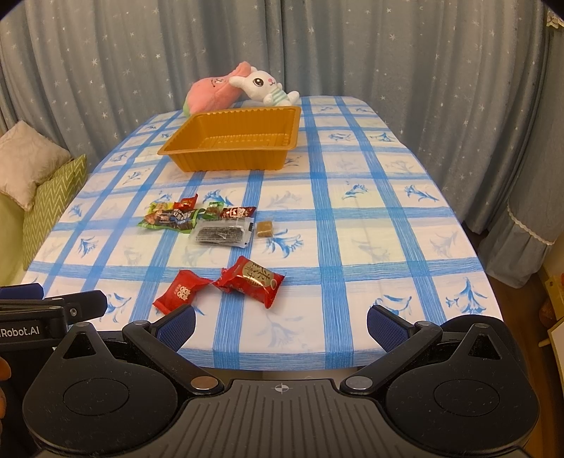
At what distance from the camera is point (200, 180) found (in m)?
0.493

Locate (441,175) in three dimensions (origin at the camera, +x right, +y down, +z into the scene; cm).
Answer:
(81.6, -34.9, 113.5)

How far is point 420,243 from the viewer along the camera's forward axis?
0.341 m

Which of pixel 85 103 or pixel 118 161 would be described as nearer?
pixel 118 161

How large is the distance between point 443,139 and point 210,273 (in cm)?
121.4

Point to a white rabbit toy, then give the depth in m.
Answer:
[262,86], 0.630 m

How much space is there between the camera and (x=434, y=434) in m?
0.035

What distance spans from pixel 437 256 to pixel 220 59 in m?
1.007

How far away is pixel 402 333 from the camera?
0.094 meters

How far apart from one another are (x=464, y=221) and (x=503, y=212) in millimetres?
343

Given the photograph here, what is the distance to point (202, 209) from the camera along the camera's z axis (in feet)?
1.315

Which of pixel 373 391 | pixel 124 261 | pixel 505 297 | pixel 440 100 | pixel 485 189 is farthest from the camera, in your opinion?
pixel 485 189

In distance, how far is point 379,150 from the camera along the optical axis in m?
0.531

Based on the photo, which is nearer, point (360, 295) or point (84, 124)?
point (360, 295)

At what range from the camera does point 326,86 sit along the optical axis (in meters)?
0.856

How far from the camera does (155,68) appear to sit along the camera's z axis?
774mm

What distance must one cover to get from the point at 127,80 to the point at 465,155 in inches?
60.55

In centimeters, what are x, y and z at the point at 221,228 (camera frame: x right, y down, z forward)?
(-8.3, -2.1, 35.8)

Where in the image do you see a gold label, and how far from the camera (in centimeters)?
(253, 276), 28.5 centimeters

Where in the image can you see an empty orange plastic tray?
[197,148]
